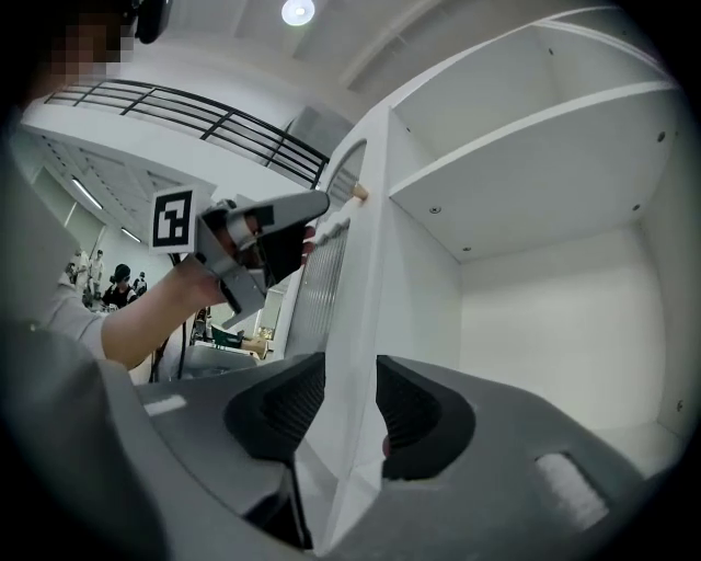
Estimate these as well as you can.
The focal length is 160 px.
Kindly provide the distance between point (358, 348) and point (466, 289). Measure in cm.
Approx. 27.5 cm
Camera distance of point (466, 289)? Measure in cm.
Approx. 29.5 cm
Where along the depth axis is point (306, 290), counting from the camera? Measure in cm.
Approx. 32.2 cm
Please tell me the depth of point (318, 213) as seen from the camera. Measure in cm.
Approx. 16.9 cm
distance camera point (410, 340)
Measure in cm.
Approx. 18.2 cm
